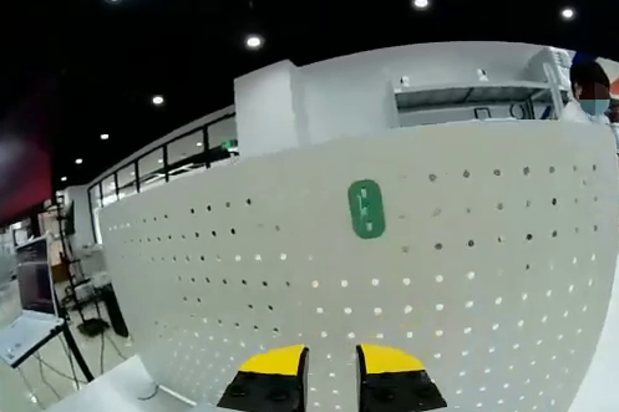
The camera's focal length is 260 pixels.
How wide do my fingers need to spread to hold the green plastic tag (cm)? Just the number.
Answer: 2.5
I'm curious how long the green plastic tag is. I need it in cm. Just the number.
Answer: 4.3
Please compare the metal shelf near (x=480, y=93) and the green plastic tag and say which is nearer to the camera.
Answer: green plastic tag
